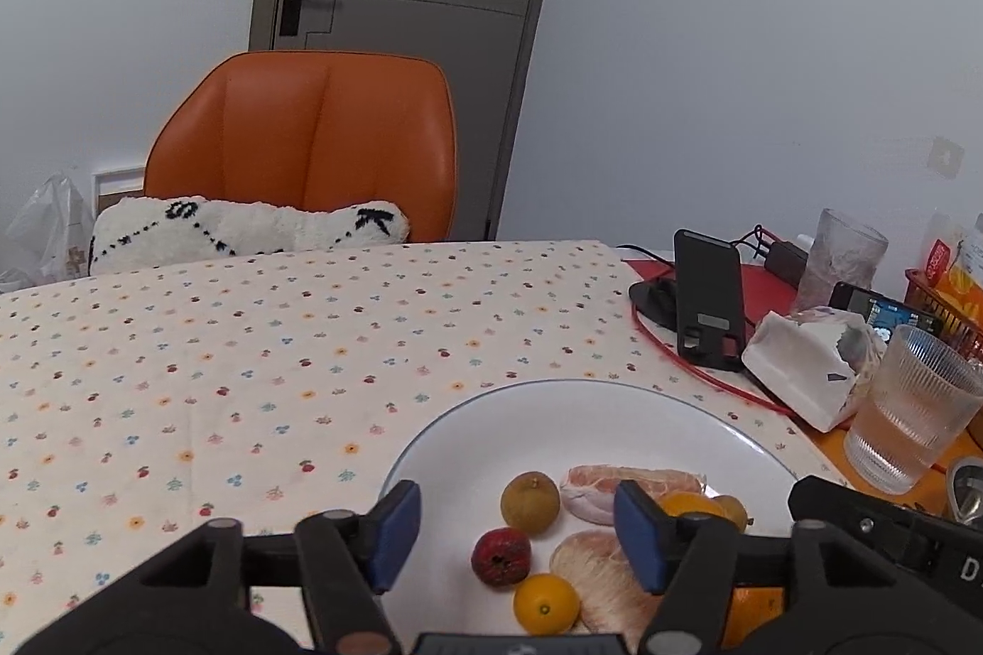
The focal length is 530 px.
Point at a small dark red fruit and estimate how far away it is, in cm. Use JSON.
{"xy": [503, 553], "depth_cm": 19.5}
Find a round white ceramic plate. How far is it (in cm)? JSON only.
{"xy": [554, 425], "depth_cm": 26.1}
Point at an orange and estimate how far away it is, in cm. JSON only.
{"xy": [546, 604], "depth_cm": 17.8}
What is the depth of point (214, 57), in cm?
112.6
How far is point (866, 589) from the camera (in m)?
0.062
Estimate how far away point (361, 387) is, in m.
0.295
